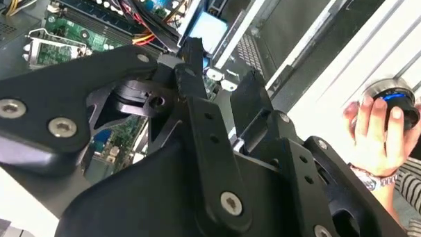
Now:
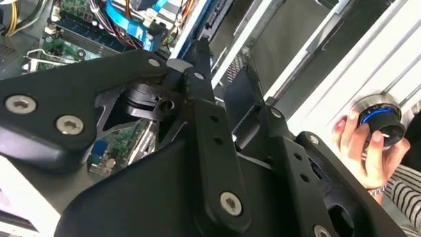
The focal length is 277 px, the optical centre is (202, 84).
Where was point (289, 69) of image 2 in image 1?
[309, 34]
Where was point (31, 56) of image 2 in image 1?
[33, 36]
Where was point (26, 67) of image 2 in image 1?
[27, 48]
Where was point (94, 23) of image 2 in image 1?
[99, 1]
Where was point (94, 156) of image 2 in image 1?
[97, 144]
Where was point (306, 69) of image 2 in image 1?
[328, 33]
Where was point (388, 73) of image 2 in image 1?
[401, 56]
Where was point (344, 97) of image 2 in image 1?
[355, 82]
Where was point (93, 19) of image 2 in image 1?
out of view
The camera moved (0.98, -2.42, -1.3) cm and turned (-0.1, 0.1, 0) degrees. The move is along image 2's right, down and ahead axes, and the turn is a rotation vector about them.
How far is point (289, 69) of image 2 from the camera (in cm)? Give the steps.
Same point in image 1: (309, 34)
Lens distortion: small
Corrected for the turn = (309, 34) rotated by (0.1, -0.1, 0) degrees = (308, 34)
Parallax in y = 34 − 69 = -35 px
Pixels from centre = 34 − 84 = -50 px
Depth = (focal length × move down − pixels from centre × move ahead) ÷ parallax = (277 × (-2.42) − (-50) × (-1.3)) ÷ (-35) = (-670.34 − 65) ÷ (-35) = -735.34 ÷ (-35) = 21.0 cm
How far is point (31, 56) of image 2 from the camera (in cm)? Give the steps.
Same point in image 1: (33, 36)
Lens distortion: small
Corrected for the turn = (33, 36) rotated by (0.1, -0.1, 0) degrees = (32, 35)
Parallax in y = 35 − 56 = -21 px
Pixels from centre = 35 − 84 = -49 px
Depth = (focal length × move down − pixels from centre × move ahead) ÷ parallax = (277 × (-2.42) − (-49) × (-1.3)) ÷ (-21) = (-670.34 − 63.7) ÷ (-21) = -734.04 ÷ (-21) = 35.0 cm
